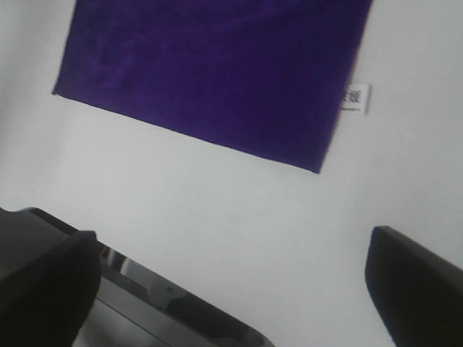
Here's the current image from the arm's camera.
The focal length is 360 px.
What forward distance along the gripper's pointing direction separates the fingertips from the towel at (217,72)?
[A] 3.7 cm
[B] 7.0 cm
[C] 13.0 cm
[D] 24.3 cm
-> [D]
